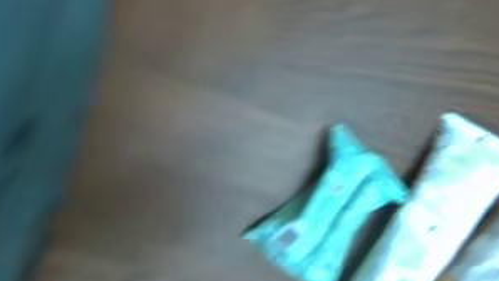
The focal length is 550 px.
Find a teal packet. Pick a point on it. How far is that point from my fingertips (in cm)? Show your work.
Where the fingertips would meet: pixel (220, 279), depth ≈ 9.5 cm
Teal packet: pixel (302, 236), depth ≈ 44.3 cm
Ahead = object depth - fingertip depth = 44.3 - 9.5 = 34.8 cm
Right of the fingertips ≈ 6.3 cm
Down from the fingertips ≈ 8.8 cm
Total distance = √(ahead² + right² + down²) = √(34.8² + 6.3² + 8.8²) = 36.4 cm
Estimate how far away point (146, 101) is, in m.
0.475
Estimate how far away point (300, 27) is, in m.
0.496
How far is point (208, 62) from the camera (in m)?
0.484
